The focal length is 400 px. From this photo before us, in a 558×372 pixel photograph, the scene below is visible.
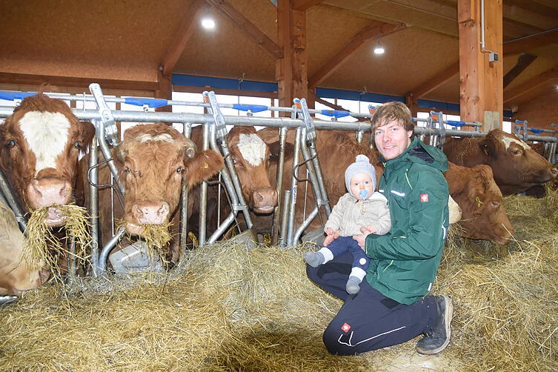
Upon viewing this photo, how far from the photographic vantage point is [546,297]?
2.84 meters

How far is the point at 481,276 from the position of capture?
2.95m

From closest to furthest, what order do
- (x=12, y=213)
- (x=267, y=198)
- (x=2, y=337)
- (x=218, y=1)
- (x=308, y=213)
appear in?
(x=2, y=337), (x=12, y=213), (x=267, y=198), (x=308, y=213), (x=218, y=1)

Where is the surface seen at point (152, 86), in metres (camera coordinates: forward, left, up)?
(13.77, 4.35, 3.43)

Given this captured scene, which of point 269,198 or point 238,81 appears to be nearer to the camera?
point 269,198

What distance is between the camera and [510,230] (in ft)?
14.8

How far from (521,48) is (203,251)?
41.1 feet

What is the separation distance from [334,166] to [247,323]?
2691mm

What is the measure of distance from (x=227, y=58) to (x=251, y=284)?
489 inches

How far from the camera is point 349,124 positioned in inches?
176

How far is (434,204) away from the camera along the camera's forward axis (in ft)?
7.90

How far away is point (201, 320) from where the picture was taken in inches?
98.3

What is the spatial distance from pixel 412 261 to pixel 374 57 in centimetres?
1505

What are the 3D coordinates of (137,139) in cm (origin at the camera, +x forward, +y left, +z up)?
(334, 118, 39)

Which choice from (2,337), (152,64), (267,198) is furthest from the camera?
(152,64)

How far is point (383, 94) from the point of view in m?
19.6

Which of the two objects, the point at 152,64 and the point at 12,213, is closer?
the point at 12,213

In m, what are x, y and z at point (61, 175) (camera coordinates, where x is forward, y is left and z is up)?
(2.97, 1.62, 0.07)

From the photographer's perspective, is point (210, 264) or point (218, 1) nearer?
point (210, 264)

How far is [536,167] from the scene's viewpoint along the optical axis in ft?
19.8

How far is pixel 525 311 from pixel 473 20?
463cm

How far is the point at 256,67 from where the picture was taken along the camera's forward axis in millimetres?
15439

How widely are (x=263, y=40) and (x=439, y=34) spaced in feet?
29.7
